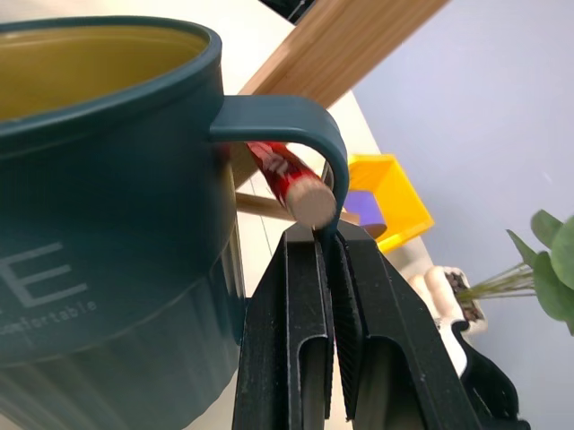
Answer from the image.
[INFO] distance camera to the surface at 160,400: 10.4 centimeters
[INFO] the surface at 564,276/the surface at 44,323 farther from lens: The surface at 564,276
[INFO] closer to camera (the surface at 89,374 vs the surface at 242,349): The surface at 242,349
